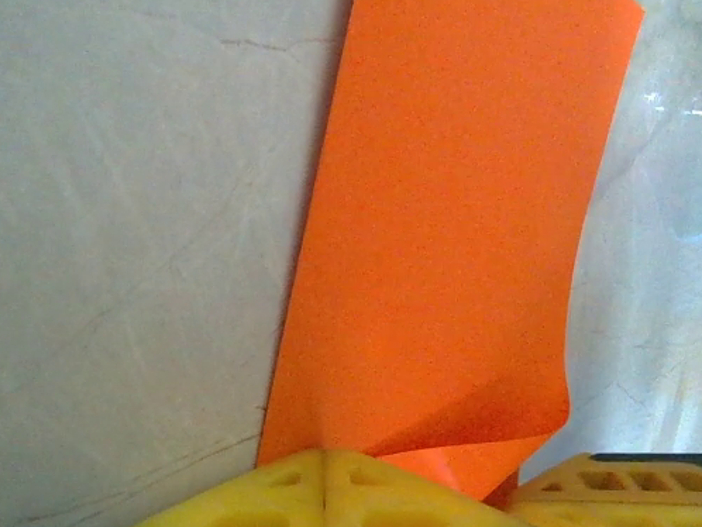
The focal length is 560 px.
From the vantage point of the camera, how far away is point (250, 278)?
72 mm

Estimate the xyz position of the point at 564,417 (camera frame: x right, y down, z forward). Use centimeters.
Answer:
(6.5, 4.7, 17.2)

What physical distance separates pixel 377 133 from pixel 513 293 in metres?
0.06

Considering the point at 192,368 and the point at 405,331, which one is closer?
the point at 192,368

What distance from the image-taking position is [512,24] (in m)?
0.10

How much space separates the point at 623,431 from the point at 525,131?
19.0 centimetres

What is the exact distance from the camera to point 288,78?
2.68 inches

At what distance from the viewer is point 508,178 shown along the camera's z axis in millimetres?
112

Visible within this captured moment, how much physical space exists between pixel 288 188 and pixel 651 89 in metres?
0.13

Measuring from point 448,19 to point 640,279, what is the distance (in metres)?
0.15

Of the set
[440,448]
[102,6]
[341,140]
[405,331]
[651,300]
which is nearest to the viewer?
[102,6]

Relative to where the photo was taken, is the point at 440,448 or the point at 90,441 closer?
the point at 90,441

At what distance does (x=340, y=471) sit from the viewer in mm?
80

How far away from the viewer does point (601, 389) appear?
20.4cm

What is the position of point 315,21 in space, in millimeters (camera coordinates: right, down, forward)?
(-5, -30, 69)

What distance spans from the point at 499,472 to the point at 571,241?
0.205ft

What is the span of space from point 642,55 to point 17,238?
0.15 metres

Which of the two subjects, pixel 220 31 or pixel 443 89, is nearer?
pixel 220 31

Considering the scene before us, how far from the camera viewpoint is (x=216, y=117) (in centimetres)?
6.2

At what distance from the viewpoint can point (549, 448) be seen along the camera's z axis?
0.590 ft

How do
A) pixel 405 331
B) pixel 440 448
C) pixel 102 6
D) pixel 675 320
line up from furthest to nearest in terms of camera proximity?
pixel 675 320, pixel 440 448, pixel 405 331, pixel 102 6

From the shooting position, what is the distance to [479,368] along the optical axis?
0.414ft

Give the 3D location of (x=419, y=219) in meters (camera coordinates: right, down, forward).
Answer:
(0.011, -0.007, 0.094)
